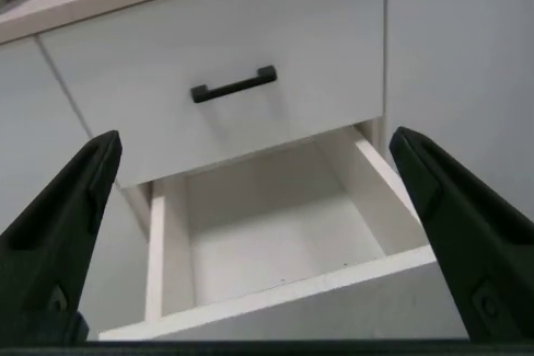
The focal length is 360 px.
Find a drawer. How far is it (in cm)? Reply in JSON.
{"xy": [289, 16], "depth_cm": 40.0}
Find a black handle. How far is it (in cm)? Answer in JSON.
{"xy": [201, 93], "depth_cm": 41.9}
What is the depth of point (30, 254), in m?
0.077
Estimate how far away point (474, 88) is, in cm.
48.7
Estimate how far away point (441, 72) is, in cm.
46.7
